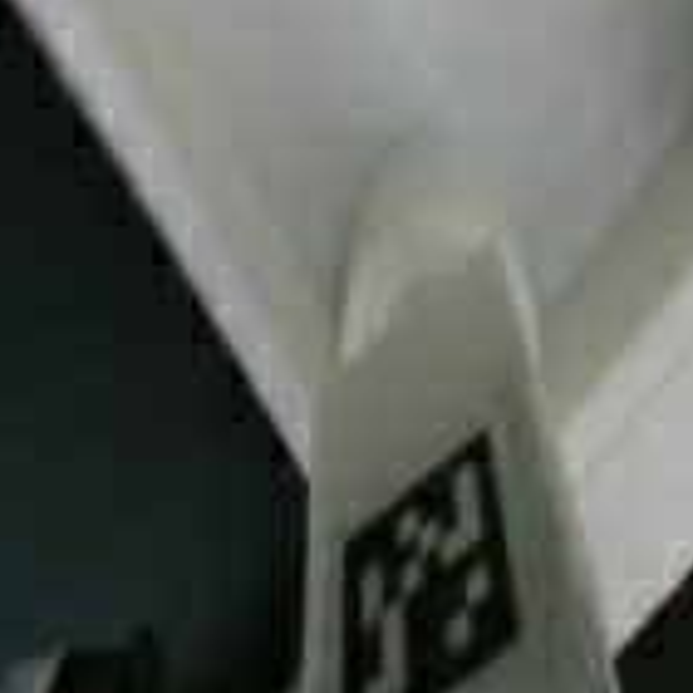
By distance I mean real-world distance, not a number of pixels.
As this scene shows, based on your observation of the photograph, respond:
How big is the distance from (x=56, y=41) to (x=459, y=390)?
2.69 inches

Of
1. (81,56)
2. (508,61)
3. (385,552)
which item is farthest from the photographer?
(508,61)

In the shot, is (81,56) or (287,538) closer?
(81,56)

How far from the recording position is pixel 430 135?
0.478 ft

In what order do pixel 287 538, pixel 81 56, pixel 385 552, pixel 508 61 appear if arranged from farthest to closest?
pixel 287 538 → pixel 508 61 → pixel 81 56 → pixel 385 552

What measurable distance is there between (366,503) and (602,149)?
74 millimetres

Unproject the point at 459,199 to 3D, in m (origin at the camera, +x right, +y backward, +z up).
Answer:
(0.019, -0.127, 0.014)

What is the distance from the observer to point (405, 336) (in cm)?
11.1

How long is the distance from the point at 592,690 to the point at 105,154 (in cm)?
11.8

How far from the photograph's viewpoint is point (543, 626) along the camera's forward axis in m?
0.075

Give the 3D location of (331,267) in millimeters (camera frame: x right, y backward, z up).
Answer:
(-3, -154, 9)

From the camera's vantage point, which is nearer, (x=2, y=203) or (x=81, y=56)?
(x=81, y=56)

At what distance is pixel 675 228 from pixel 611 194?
17 mm

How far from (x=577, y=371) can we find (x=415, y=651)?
66 millimetres

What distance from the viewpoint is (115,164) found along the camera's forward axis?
157 millimetres

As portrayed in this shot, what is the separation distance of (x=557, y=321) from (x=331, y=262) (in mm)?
45

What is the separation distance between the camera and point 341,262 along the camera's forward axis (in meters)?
0.154

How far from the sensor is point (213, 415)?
0.169 metres

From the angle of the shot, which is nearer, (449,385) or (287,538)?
(449,385)

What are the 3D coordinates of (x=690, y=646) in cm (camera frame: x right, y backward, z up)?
(7.9, -17.4, -3.9)

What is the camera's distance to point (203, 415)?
0.554 feet

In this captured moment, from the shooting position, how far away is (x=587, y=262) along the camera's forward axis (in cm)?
15.1

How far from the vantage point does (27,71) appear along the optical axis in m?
0.154
